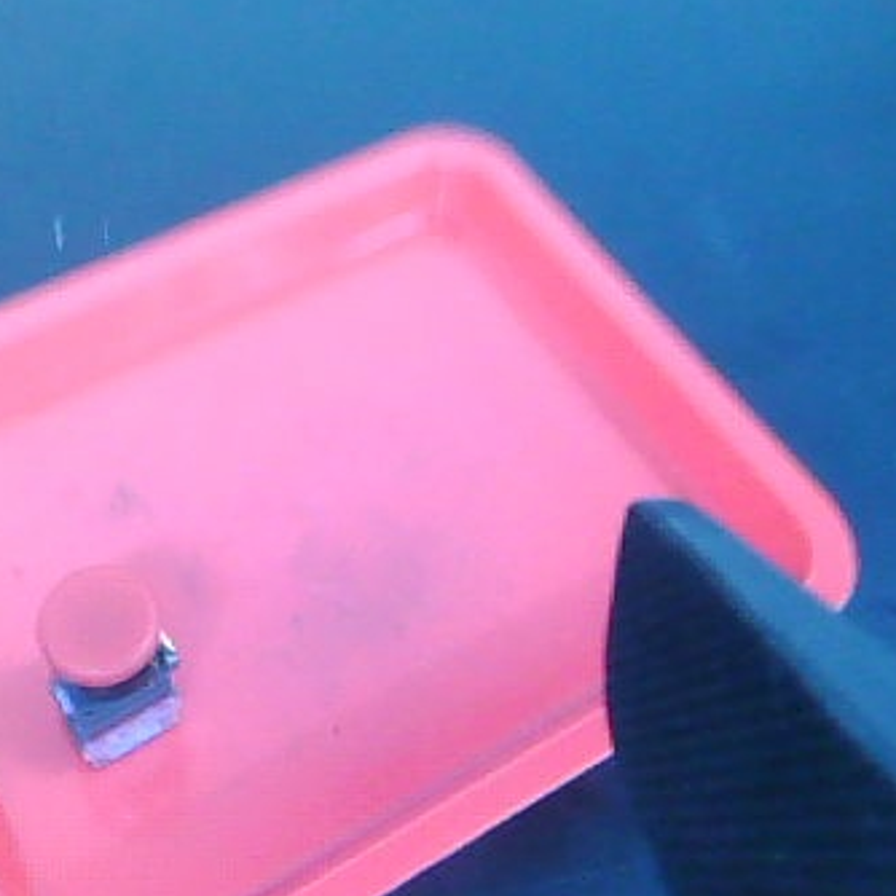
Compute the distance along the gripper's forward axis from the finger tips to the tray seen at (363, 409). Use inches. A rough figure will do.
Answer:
15 inches.
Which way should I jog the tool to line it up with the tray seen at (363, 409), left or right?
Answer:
Right.
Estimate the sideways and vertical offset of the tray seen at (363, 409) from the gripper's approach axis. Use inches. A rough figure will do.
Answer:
2 inches to the right, 7 inches down.
